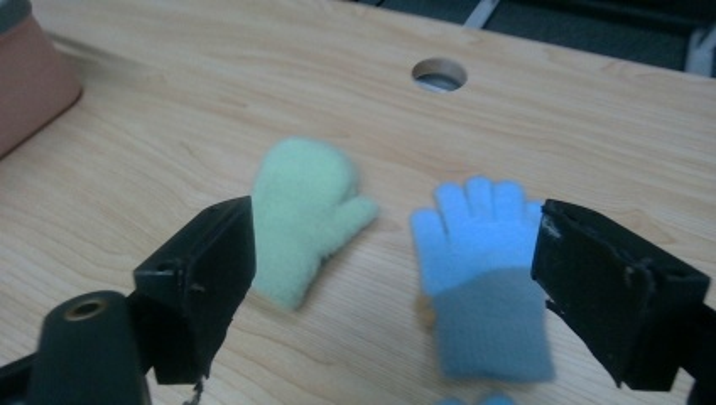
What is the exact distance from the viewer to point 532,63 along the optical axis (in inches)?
13.30

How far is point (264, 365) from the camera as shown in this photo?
19.9 cm

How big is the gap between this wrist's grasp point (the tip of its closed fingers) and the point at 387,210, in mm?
141

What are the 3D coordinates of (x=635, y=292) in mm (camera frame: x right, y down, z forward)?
(49, 16, 64)

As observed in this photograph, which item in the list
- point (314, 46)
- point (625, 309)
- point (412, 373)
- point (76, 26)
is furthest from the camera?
point (76, 26)

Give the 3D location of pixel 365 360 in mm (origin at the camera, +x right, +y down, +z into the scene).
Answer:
(4, 86, 199)

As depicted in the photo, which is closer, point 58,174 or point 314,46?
point 58,174

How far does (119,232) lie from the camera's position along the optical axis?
0.820ft

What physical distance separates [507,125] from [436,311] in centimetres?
17.1

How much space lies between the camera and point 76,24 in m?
0.400

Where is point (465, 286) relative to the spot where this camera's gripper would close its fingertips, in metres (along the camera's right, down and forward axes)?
(0.052, 0.041, 0.096)

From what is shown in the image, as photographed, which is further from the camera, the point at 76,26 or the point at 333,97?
the point at 76,26

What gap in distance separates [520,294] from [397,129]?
0.156 meters

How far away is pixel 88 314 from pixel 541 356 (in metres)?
0.190

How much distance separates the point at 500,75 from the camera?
1.083 feet

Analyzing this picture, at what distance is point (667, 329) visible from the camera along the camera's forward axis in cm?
6.3

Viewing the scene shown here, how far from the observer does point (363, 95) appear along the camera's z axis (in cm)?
32.1

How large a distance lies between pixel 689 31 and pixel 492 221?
1747 mm

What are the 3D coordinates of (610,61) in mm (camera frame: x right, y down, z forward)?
(233, -130, 335)

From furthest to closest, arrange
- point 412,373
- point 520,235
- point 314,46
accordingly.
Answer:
1. point 314,46
2. point 520,235
3. point 412,373

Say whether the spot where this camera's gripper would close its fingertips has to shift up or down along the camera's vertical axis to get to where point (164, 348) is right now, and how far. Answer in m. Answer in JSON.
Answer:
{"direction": "down", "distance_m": 0.021}

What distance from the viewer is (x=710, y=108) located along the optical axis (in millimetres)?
297

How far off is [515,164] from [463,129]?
0.163ft

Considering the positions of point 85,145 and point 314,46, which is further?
point 314,46

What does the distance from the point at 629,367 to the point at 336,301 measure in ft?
0.545

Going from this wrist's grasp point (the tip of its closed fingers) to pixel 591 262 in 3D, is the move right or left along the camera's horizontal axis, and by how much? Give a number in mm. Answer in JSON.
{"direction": "right", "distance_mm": 38}

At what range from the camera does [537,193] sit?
25.6cm
